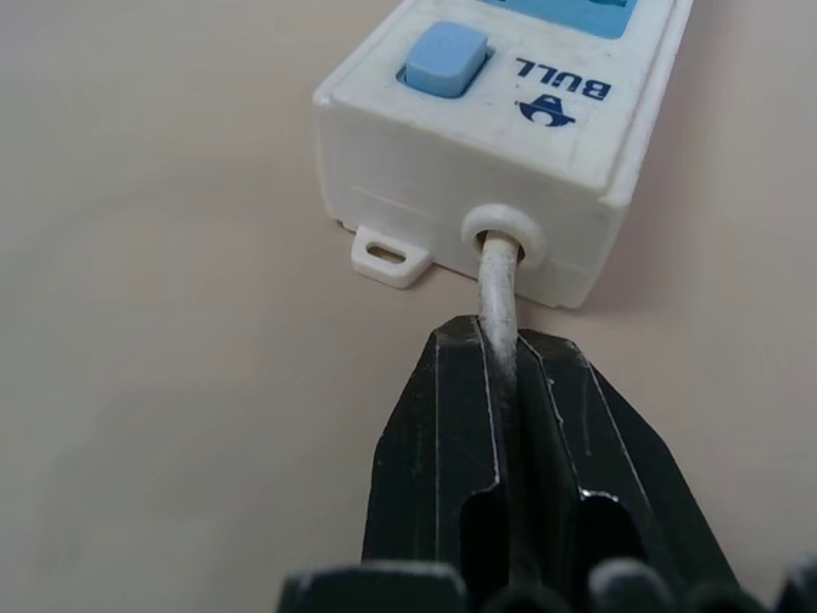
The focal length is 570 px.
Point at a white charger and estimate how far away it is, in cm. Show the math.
Position in the image: (496, 106)
Edge pixels: (355, 53), (647, 144)
Size in the image = √((647 - 355)² + (144 - 53)²) = 306 px
True size ≈ 6.0 cm
Depth = focal length × true size / size in the image = 570 × 6.0 / 306 = 11.2 cm
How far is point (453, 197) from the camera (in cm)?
11.4
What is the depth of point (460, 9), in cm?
12.5
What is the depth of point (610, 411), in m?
0.069
